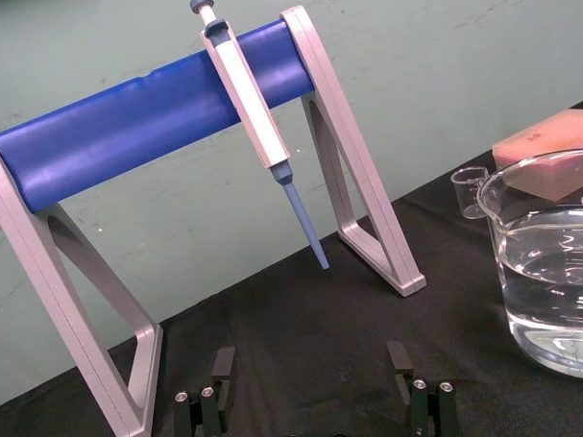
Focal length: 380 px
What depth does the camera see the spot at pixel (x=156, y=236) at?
The depth is 66.7 centimetres.

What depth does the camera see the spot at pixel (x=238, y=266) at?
The depth is 73.5 centimetres.

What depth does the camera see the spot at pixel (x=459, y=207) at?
The depth is 38.7 centimetres.

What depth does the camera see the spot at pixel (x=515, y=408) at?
The depth is 20.9 centimetres.

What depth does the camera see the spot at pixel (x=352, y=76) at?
The depth is 67.2 centimetres.

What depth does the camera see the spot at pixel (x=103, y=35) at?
The depth is 54.1 centimetres.

